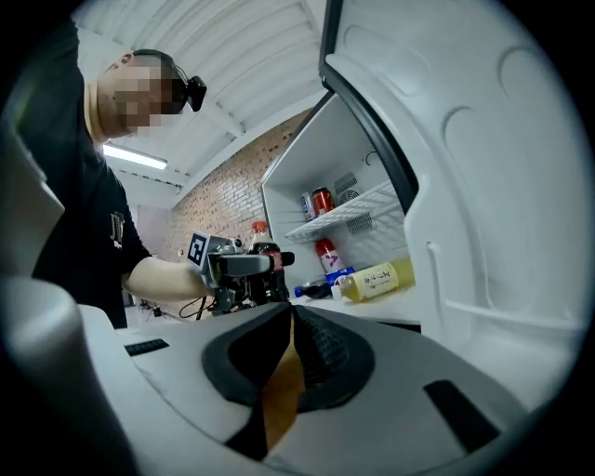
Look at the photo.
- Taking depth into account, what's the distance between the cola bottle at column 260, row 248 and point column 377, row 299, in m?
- about 0.255 m
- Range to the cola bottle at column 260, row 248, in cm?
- about 23.9 cm
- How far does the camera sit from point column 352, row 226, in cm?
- about 47.2 cm
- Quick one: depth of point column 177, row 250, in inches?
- about 91.5 in
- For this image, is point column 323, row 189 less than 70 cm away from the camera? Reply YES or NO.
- YES
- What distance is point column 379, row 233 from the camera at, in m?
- about 0.399 m
